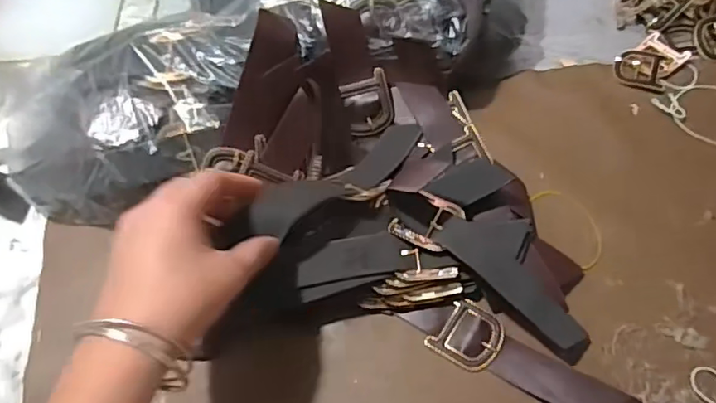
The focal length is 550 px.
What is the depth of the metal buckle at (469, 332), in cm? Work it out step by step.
Opposite edges: (445, 322), (499, 353)
Real size ≈ 4.7 cm
Size in the image = √((499 − 445)² + (353 − 322)²) = 62 px
Depth = focal length × real size / size in the image = 550 × 4.7 / 62 = 41.7 cm
